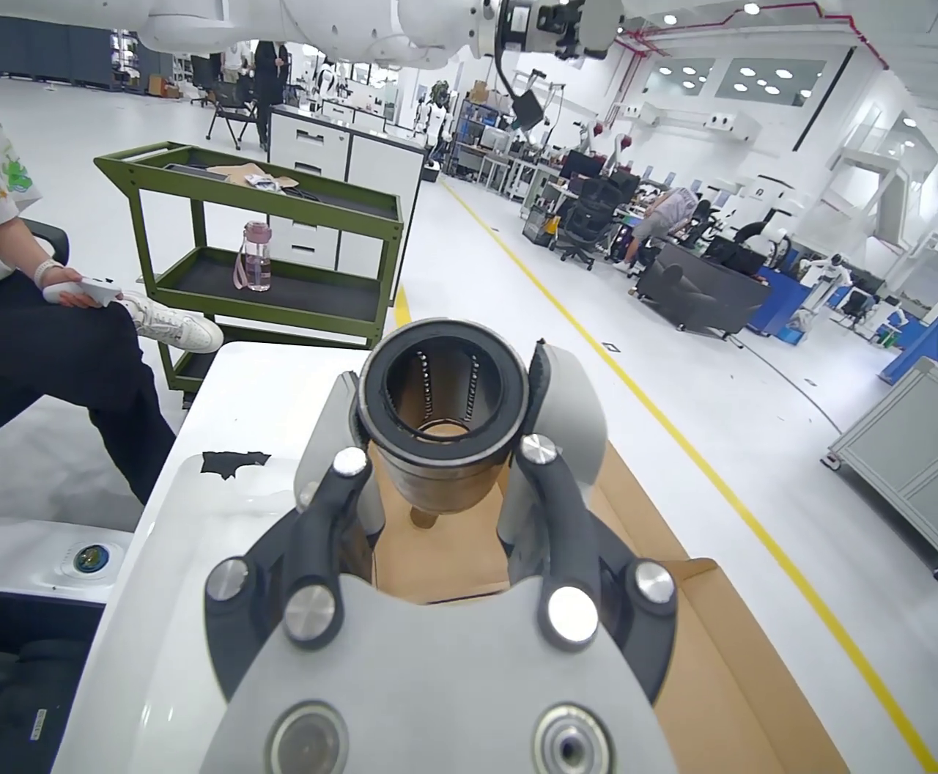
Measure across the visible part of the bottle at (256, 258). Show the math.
Physical span: about 21.4 cm
Opposite edges: (256, 221), (256, 291)
Span in the image = 291 - 221 = 70 px
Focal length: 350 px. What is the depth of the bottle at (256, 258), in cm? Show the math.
Depth = focal length * physical span / span in the image = 350 * 21.4 / 70 = 107.0 cm
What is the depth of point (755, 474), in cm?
163.9
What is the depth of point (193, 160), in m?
0.936
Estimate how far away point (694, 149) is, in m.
5.134
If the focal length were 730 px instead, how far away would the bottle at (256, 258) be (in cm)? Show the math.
Depth = focal length * physical span / span in the image = 730 * 21.4 / 70 = 223.2 cm
